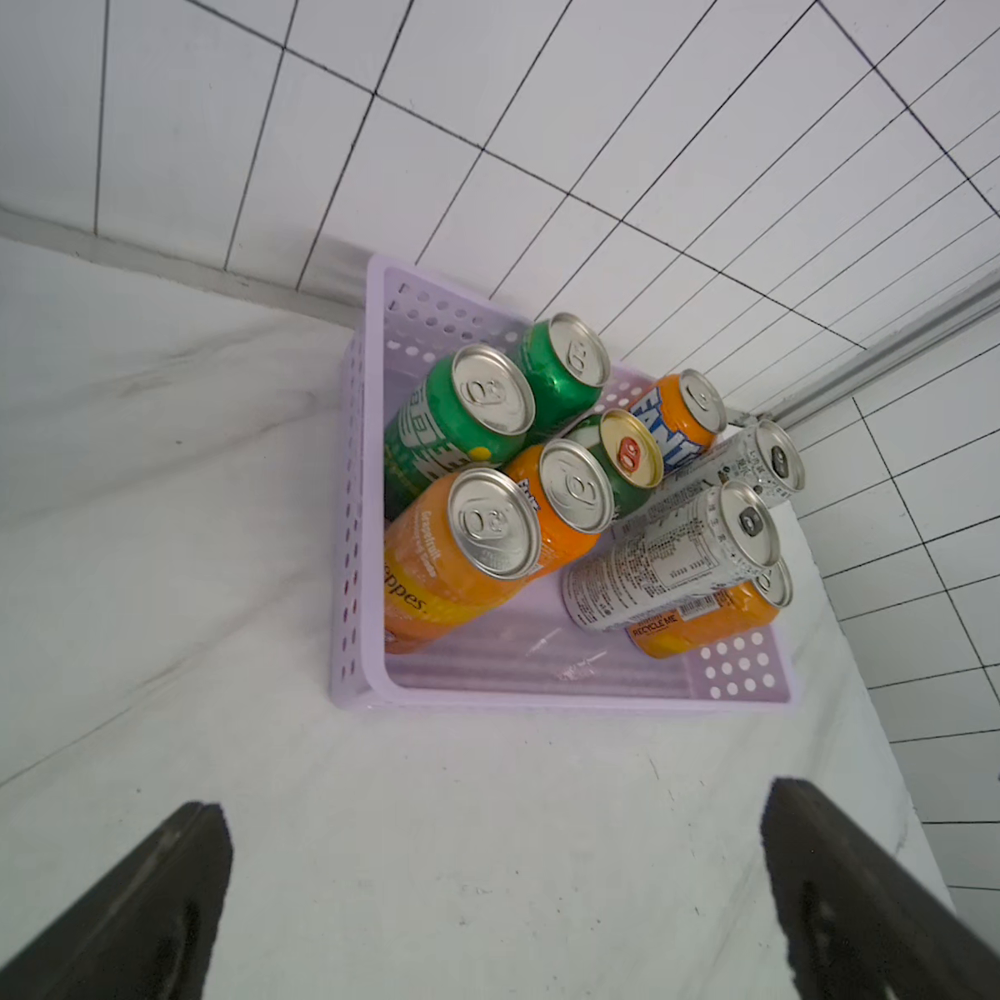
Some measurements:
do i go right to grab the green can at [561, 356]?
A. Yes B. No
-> A. Yes
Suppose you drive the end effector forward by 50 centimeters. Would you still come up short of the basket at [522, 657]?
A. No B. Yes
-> A. No
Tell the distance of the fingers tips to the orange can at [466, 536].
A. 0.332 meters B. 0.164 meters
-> B. 0.164 meters
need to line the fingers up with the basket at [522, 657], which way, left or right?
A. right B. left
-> A. right
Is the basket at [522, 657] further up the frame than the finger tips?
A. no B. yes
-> B. yes
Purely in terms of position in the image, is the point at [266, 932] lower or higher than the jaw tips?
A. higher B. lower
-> B. lower
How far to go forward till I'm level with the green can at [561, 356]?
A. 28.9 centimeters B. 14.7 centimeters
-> A. 28.9 centimeters
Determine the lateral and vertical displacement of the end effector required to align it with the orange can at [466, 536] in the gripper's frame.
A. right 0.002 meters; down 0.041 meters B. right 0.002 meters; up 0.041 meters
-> A. right 0.002 meters; down 0.041 meters
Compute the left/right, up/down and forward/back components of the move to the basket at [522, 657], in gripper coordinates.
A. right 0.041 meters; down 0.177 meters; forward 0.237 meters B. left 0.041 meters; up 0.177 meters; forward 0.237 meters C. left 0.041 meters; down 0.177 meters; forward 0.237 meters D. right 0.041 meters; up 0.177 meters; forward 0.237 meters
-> A. right 0.041 meters; down 0.177 meters; forward 0.237 meters
